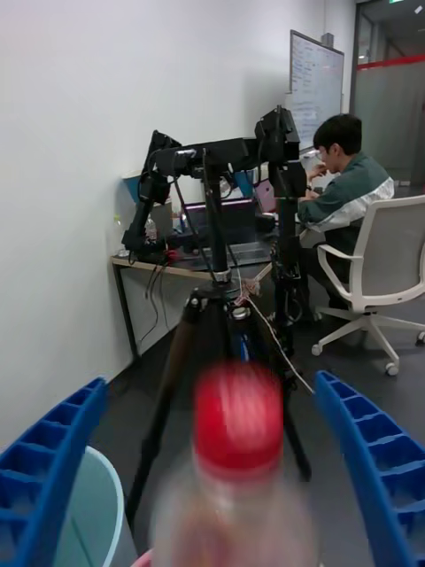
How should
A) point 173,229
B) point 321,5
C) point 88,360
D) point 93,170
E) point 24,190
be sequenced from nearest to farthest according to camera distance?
point 24,190
point 93,170
point 88,360
point 173,229
point 321,5

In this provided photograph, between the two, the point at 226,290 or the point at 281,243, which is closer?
the point at 281,243

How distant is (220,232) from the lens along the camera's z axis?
0.67m

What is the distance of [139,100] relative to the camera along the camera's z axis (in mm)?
1778

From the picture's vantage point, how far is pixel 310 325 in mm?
2312

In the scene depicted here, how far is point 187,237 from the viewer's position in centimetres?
101.7

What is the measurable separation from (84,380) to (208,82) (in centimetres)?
198.9

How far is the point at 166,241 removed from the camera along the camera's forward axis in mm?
982

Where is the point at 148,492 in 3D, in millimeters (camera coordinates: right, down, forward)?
(-230, 787, 1316)

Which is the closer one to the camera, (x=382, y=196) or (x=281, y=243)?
(x=281, y=243)

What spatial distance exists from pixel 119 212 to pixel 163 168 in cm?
115.9

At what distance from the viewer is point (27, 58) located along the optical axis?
127.4 centimetres

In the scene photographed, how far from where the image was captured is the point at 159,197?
79.2 cm

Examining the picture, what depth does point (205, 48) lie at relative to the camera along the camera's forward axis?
7.214ft

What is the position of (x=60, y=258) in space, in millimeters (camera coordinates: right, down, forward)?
(-648, -123, 1519)

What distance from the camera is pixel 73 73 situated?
4.729 ft

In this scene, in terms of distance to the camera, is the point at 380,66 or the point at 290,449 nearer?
the point at 290,449

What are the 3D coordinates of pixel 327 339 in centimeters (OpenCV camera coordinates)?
(68.1, 30.8, 199.8)

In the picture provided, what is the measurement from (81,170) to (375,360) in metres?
1.82

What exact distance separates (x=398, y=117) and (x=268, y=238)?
5.23 meters

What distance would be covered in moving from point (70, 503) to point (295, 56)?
10.465 ft

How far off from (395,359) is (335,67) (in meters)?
3.20

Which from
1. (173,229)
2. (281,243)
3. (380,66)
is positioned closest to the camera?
(281,243)
